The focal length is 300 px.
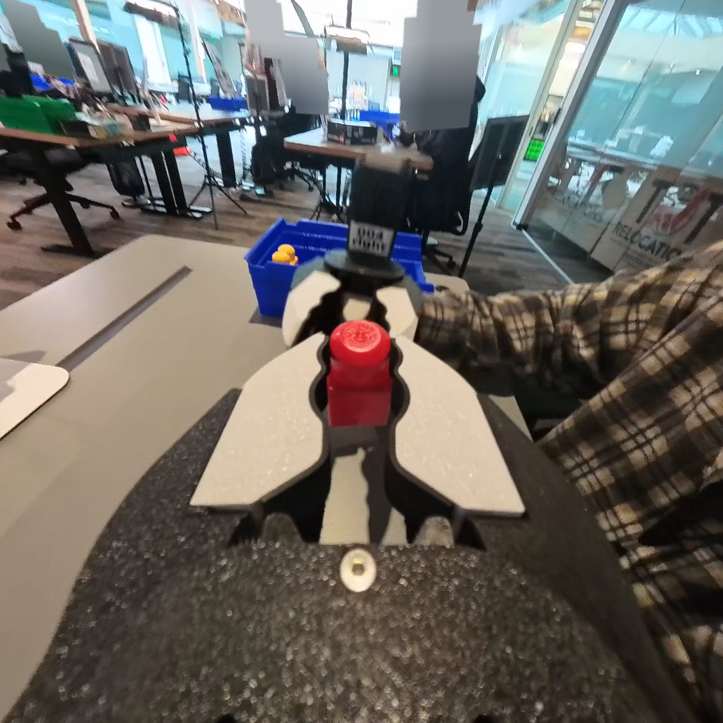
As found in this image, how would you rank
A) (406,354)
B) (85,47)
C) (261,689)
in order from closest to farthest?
1. (261,689)
2. (406,354)
3. (85,47)

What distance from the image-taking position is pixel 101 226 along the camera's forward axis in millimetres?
2492

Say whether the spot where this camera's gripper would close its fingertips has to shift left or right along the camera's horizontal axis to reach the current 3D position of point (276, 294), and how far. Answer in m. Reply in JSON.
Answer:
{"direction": "left", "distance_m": 0.134}

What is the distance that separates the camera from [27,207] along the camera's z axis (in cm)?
233.3

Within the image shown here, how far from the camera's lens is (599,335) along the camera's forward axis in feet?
1.172

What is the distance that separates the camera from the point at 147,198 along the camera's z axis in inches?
122.68

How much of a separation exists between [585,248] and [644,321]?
3405mm

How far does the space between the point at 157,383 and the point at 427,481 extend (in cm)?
40.9

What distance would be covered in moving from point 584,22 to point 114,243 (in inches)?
205.83

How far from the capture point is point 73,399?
1.132 ft

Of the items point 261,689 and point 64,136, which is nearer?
point 261,689

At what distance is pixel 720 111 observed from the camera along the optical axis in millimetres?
1877

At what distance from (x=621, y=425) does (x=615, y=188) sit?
3.360 meters

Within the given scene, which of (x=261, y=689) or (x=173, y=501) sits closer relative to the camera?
(x=261, y=689)

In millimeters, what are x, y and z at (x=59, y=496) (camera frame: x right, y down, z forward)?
(-266, 119, 267)

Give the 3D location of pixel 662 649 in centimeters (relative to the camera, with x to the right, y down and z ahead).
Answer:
(25.3, 24.2, 25.5)

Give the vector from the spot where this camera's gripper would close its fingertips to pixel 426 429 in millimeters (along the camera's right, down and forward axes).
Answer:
(18, 28, -62)

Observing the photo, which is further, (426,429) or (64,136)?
(64,136)

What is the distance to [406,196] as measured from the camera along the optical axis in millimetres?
243

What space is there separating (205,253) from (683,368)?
791 millimetres

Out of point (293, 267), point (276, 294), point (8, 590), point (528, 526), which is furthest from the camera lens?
point (276, 294)

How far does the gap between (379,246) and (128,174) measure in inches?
138.21

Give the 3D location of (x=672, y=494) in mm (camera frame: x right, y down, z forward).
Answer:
(288, 123, 281)

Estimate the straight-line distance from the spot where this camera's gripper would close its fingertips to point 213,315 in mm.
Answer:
434

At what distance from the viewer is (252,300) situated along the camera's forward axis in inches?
21.52

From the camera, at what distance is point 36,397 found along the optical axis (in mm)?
337

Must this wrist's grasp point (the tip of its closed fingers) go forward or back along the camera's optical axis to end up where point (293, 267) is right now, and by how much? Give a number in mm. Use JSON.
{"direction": "forward", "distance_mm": 297}
